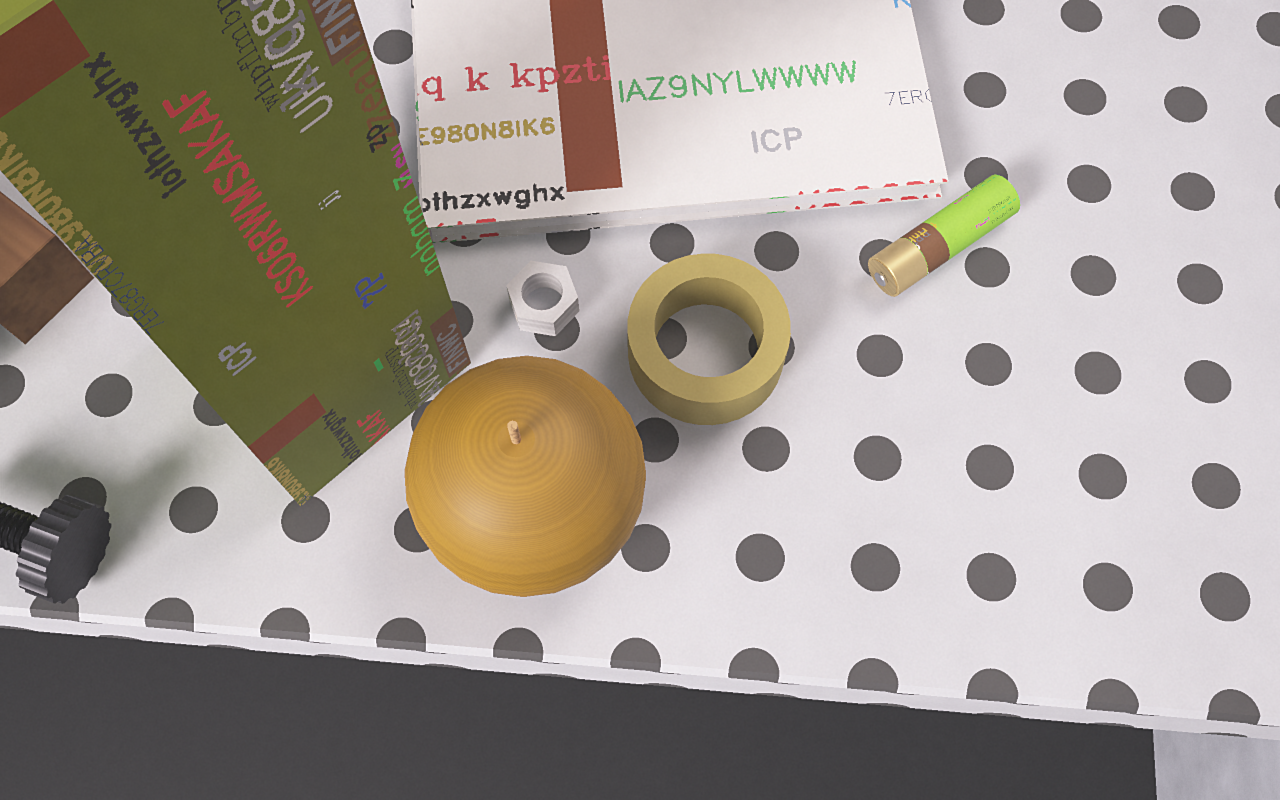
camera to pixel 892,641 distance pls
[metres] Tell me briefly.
Maybe 0.355 m.
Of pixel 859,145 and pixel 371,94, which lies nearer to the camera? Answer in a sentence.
Pixel 371,94 is closer.
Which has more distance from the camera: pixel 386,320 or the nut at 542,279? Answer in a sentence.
The nut at 542,279, it's more distant.
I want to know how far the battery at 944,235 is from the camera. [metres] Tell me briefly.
About 0.386 m from the camera.
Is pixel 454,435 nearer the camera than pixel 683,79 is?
Yep
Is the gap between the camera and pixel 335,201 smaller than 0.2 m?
Nope
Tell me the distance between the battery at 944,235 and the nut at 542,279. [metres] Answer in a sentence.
It comes to 0.124 m.
